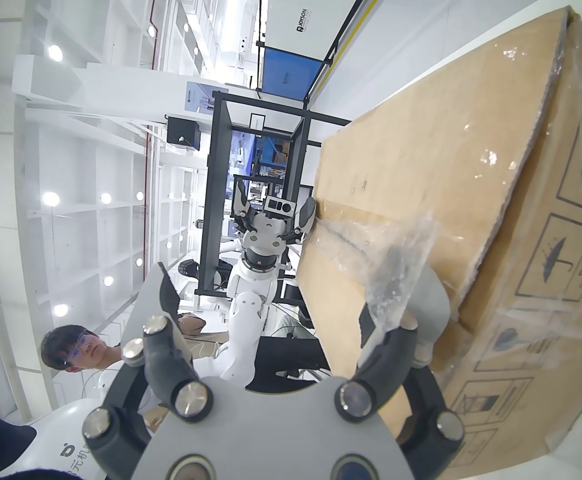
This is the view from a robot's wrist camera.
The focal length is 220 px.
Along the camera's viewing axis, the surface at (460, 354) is 3.8 inches out.
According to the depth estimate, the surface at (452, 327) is 4.0 inches from the camera.
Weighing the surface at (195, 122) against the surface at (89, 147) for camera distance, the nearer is the surface at (195, 122).
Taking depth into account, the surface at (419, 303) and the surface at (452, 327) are 1.7 inches apart.
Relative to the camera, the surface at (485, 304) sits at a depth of 3.5 inches.
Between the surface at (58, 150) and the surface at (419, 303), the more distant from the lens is the surface at (58, 150).
